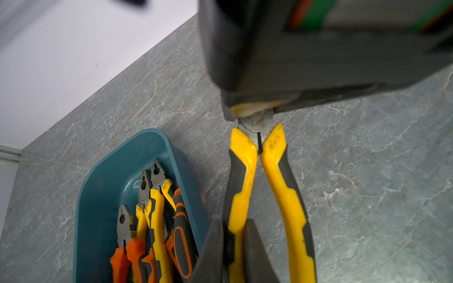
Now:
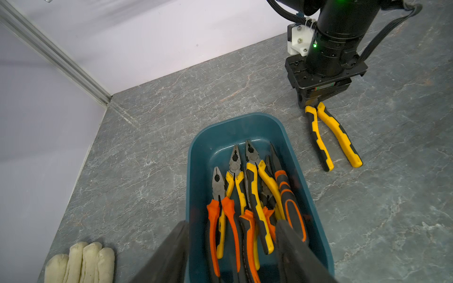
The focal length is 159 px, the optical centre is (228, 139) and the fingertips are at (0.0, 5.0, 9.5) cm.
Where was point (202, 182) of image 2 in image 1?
[110, 230]
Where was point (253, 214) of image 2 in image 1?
[155, 252]
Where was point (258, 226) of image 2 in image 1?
[155, 268]
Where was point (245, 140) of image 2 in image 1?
[152, 161]
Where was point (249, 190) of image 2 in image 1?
[149, 224]
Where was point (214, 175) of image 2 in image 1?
[119, 216]
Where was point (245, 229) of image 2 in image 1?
[148, 274]
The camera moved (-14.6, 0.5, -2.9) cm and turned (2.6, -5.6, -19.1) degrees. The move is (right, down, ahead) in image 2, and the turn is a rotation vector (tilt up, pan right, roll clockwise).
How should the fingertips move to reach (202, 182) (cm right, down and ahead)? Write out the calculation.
In image 1: (110, 230)
Lens distortion: small
Corrected for the turn = (110, 230) rotated by (-2.6, 5.6, 19.1) degrees = (108, 193)
Shift in x = 108 - 202 = -94 px
Pixels from centre = 108 - 228 = -120 px
Depth = (focal length * move right - pixels from centre * move ahead) / shift = (159 * (-14.6) - (-120) * (-2.9)) / (-94) = (-2321.4 - 348) / (-94) = -2669.4 / (-94) = 28.4 cm
Right of the camera ~ -4.7 cm
Down from the camera ~ 7.2 cm
Offset = (right, down, depth) - fingertips = (-4.7, 7.2, 28.4) - (0.0, 5.0, 9.5) = (-4.7, 2.2, 18.9) cm
Between the fingers? no
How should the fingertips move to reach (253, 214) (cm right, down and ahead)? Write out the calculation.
In image 1: (155, 252)
Lens distortion: small
Corrected for the turn = (155, 252) rotated by (-2.6, 5.6, 19.1) degrees = (138, 230)
Shift in x = 138 - 253 = -115 px
Pixels from centre = 138 - 228 = -90 px
Depth = (focal length * move right - pixels from centre * move ahead) / shift = (159 * (-14.6) - (-90) * (-2.9)) / (-115) = (-2321.4 - 261) / (-115) = -2582.4 / (-115) = 22.5 cm
Right of the camera ~ 3.5 cm
Down from the camera ~ 9.9 cm
Offset = (right, down, depth) - fingertips = (3.5, 9.9, 22.5) - (0.0, 5.0, 9.5) = (3.5, 4.9, 13.0) cm
Between the fingers? no
